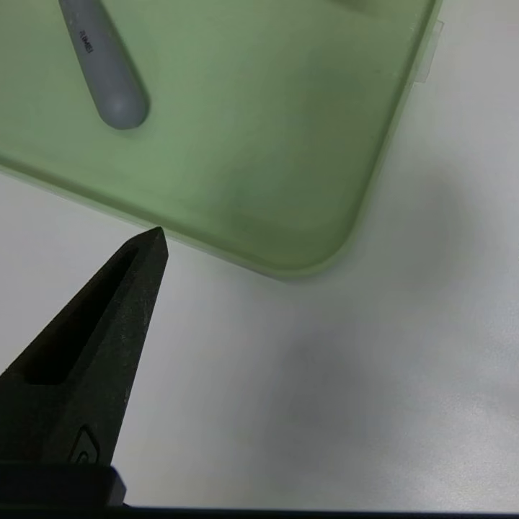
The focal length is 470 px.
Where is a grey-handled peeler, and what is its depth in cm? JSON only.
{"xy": [117, 94], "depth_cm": 22.6}
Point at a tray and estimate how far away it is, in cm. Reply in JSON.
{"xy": [274, 76], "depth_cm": 23.3}
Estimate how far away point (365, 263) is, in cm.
22.4
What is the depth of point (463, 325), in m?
0.214
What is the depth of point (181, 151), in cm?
24.1
